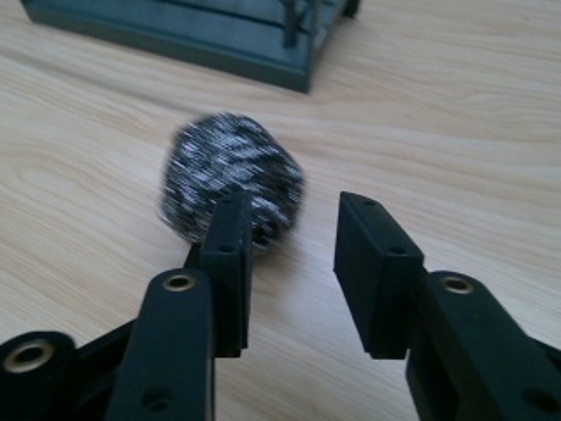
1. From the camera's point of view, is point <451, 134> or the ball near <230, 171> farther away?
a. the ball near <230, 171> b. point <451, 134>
b. point <451, 134>
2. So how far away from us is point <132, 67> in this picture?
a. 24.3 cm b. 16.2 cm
a. 24.3 cm
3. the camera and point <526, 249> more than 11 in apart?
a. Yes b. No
b. No
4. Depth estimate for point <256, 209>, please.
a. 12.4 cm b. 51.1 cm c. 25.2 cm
a. 12.4 cm
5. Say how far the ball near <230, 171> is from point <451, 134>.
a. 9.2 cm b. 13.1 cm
b. 13.1 cm
